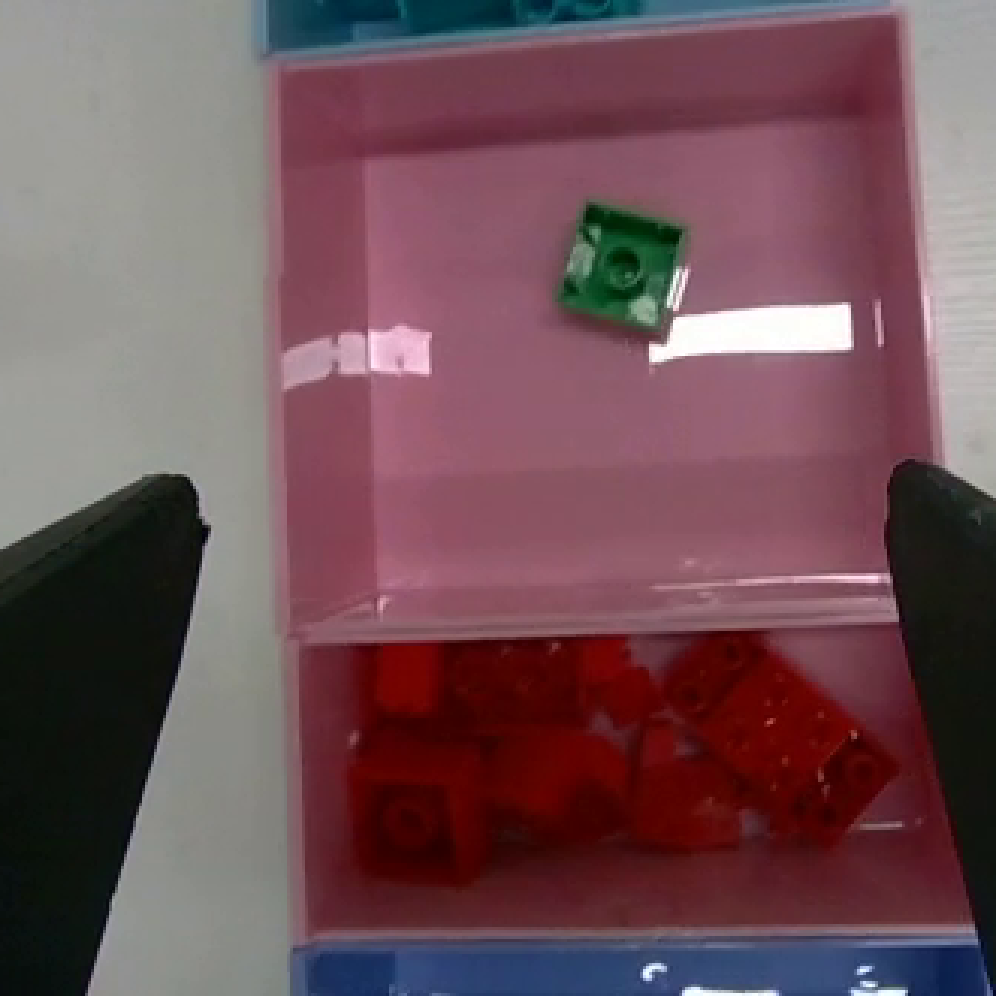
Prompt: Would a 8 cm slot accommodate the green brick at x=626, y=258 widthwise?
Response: yep

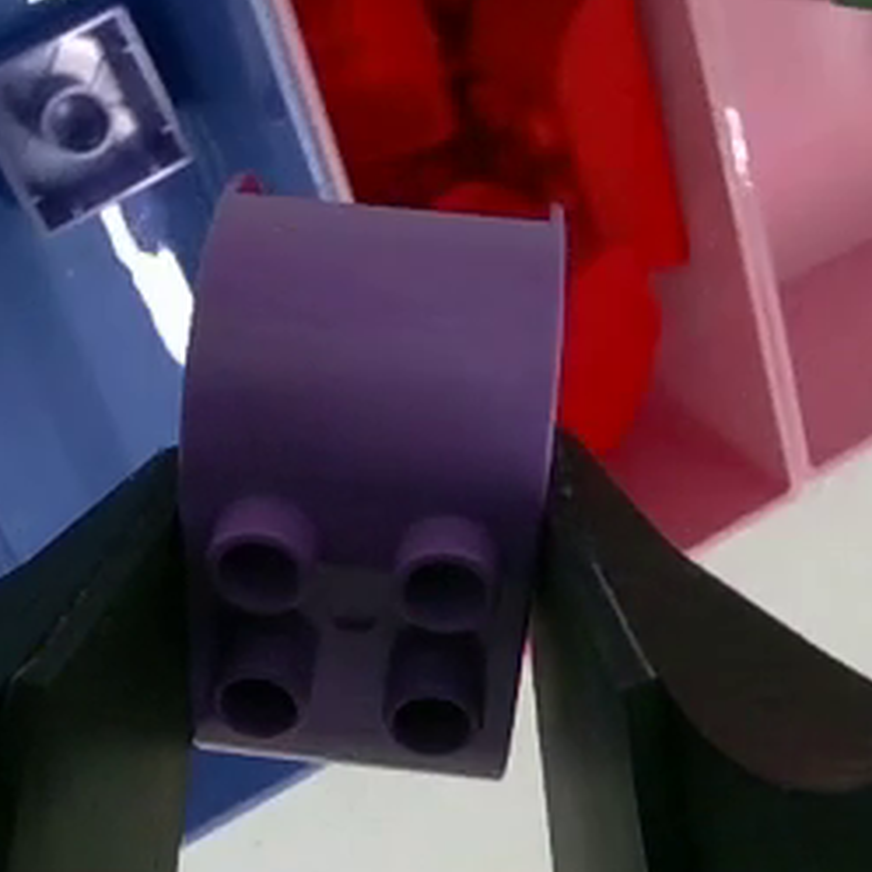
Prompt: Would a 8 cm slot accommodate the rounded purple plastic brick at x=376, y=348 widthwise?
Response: yep

